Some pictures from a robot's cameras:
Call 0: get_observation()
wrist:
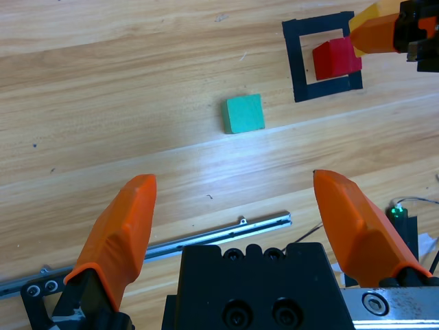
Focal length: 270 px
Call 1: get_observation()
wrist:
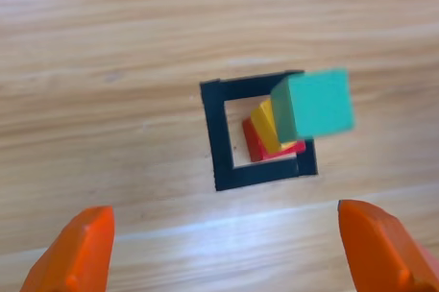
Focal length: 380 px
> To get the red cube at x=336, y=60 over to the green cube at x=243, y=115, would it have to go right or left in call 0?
Left.
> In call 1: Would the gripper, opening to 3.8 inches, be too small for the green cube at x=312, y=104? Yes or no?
No.
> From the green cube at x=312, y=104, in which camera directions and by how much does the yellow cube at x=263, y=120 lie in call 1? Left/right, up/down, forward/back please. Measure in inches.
Left by 1.0 inches, down by 0.0 inches, forward by 1.9 inches.
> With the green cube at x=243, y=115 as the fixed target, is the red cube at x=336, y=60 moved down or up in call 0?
Down.
